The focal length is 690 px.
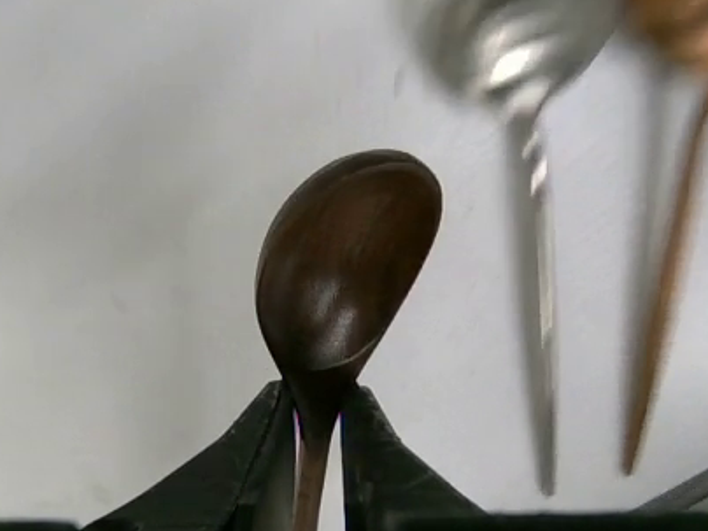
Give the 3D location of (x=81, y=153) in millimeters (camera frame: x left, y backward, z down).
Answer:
(79, -200, -32)

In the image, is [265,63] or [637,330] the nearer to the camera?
[265,63]

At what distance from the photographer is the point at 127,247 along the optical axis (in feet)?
0.703

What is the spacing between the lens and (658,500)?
298mm

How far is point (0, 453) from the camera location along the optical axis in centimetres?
24.3

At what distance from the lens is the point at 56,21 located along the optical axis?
0.183 m

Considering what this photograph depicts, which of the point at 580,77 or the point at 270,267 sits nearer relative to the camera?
the point at 270,267

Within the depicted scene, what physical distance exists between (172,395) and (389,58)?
136mm

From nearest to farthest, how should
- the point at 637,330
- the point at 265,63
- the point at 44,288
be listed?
the point at 265,63 < the point at 44,288 < the point at 637,330

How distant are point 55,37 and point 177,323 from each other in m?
0.093

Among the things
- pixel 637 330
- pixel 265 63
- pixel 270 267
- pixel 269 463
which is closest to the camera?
pixel 269 463

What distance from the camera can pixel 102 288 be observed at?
219 mm

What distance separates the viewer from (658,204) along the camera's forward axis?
23.0 cm

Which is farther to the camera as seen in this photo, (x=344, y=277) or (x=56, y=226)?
(x=56, y=226)

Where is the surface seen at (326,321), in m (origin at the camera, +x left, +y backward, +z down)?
(0.005, -0.122, 0.010)

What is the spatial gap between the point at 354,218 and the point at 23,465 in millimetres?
198

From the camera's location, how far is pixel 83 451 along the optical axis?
24.7 cm

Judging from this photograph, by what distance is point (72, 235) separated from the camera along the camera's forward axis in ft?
0.689

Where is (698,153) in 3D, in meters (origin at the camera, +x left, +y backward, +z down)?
(-0.110, -0.223, -0.035)

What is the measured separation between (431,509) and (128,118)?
0.156 m

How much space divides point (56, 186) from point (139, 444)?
10.1 cm

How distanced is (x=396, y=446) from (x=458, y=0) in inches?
5.26

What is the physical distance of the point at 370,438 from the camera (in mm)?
106
